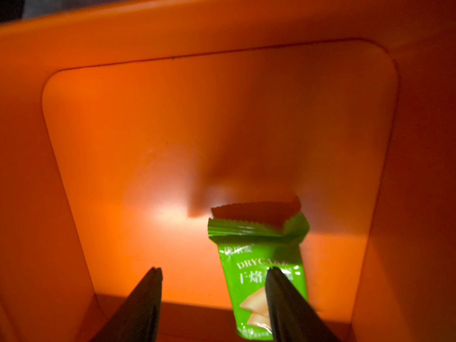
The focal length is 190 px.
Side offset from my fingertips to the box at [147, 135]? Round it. Left: 4 centimetres
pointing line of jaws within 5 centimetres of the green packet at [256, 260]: Yes
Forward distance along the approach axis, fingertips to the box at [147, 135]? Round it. ~4 centimetres
